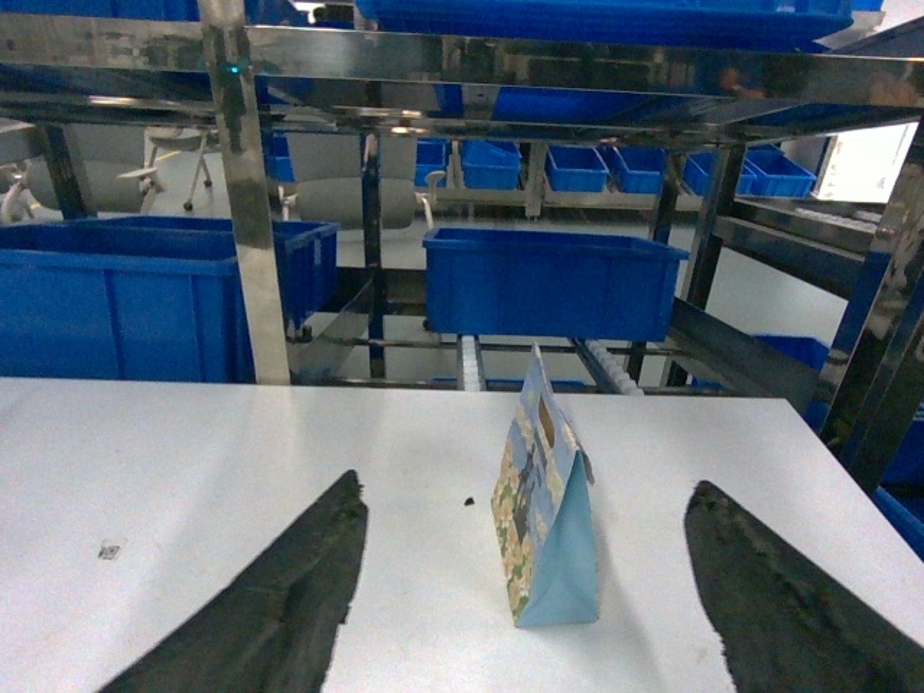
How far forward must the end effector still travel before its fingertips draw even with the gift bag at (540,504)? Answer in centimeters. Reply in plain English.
The fingertips would draw even with the gift bag at (540,504) after a forward move of 20.0 cm.
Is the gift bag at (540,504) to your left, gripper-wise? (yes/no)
no
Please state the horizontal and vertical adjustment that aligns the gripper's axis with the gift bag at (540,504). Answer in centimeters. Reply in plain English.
To line the gripper up with the gift bag at (540,504) in its own frame, it should move 3.0 cm to the right and 19.9 cm down.
